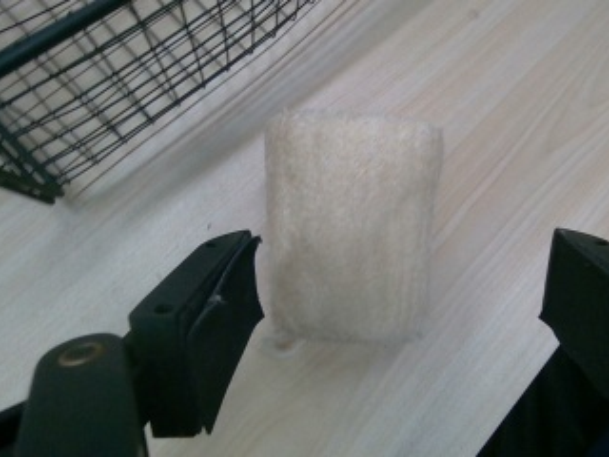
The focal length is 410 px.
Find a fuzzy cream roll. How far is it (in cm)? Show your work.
Location: (354, 164)
Opposite edges: (342, 340), (355, 114)
Size in the image = √((355 − 342)² + (340 − 114)²) = 226 px
Actual size ≈ 7.1 cm
Depth = focal length × actual size / size in the image = 410 × 7.1 / 226 = 12.9 cm
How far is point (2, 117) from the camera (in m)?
0.16
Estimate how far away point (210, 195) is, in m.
0.18
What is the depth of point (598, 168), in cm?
22.7
